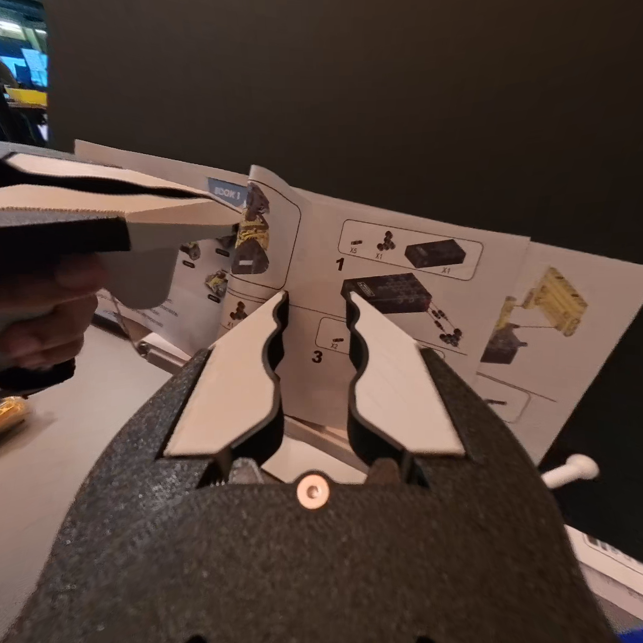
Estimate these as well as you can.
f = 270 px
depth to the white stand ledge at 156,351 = 19.7 cm.
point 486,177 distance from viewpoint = 12.0 cm.
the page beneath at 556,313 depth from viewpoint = 11.9 cm.
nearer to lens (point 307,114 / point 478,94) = Point 478,94.
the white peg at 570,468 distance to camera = 12.6 cm.
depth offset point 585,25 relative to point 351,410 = 2.8 cm.
